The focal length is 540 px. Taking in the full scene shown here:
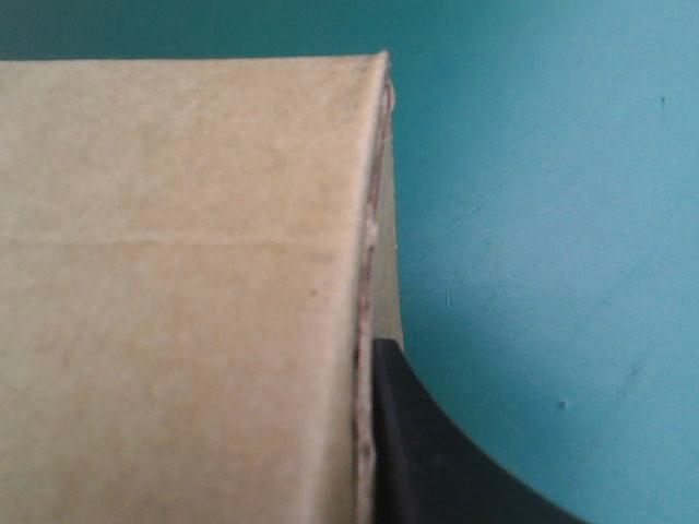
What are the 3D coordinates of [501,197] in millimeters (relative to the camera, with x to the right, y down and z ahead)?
(87, -22, 305)

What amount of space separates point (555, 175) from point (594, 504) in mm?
165

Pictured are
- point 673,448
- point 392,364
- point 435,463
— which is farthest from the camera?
point 673,448

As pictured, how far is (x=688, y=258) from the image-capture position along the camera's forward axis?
0.266 m

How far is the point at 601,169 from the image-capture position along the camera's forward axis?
0.292 metres

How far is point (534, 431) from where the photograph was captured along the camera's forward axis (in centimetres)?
26.7

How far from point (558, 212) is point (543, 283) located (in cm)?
4.0

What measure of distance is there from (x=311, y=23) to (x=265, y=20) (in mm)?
35

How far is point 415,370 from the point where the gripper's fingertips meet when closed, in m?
0.178

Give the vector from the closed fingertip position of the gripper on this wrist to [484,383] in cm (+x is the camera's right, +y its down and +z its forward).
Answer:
(6.9, 4.4, 15.7)

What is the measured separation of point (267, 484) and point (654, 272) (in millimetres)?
259

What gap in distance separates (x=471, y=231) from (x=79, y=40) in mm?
345

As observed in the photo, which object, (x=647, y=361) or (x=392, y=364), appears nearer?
(x=392, y=364)

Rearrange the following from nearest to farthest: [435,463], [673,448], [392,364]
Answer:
1. [435,463]
2. [392,364]
3. [673,448]

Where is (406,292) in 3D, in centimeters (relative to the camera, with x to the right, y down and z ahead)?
(3.3, 3.1, 30.5)

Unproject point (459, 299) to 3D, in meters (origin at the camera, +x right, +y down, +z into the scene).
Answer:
(0.061, 0.035, 0.296)

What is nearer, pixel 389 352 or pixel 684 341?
pixel 389 352

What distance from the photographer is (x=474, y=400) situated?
27.9 cm

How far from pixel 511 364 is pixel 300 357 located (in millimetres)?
227

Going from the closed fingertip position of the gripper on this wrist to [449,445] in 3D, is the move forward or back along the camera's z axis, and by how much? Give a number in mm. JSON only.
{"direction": "back", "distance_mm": 44}

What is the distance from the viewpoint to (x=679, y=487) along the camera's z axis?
24.3 centimetres

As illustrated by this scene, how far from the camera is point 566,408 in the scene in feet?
0.866

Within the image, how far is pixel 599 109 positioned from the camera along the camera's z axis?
0.989 feet

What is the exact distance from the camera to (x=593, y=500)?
0.251 metres

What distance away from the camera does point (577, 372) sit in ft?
0.874

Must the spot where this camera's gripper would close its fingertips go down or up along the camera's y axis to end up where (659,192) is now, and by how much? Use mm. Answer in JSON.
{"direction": "up", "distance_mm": 55}

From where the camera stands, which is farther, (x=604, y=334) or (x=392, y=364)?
(x=604, y=334)
